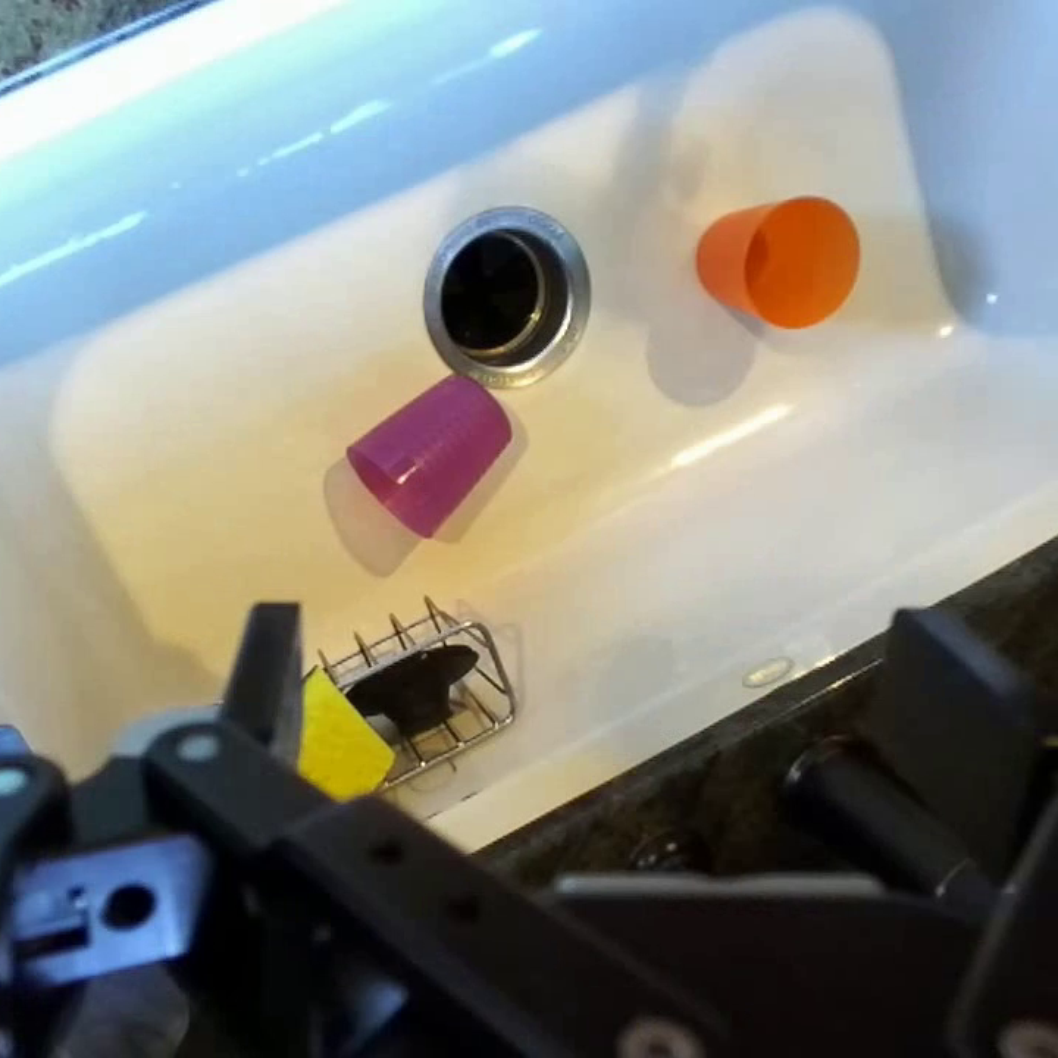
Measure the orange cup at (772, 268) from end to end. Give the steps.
Physical size ~ 9.4 cm
Edges: (703, 284), (858, 249)
Size in the image = sqrt((858 - 703)**2 + (284 - 249)**2) = 159 px
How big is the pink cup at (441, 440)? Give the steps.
Physical size ~ 9.2 cm
Edges: (380, 502), (489, 393)
Size in the image = sqrt((489 - 380)**2 + (502 - 393)**2) = 154 px
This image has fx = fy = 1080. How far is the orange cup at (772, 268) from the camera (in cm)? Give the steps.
Depth = focal length * physical size / size in the image = 1080 * 9.4 / 159 = 63.8 cm
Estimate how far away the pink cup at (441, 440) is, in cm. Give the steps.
Depth = focal length * physical size / size in the image = 1080 * 9.2 / 154 = 64.5 cm
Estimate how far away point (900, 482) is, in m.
0.670
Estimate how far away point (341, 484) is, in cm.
67.7
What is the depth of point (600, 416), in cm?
71.0
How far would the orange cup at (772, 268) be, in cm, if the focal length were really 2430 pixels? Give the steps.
Depth = focal length * physical size / size in the image = 2430 * 9.4 / 159 = 143.7 cm
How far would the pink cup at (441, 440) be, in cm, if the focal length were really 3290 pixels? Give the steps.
Depth = focal length * physical size / size in the image = 3290 * 9.2 / 154 = 196.5 cm
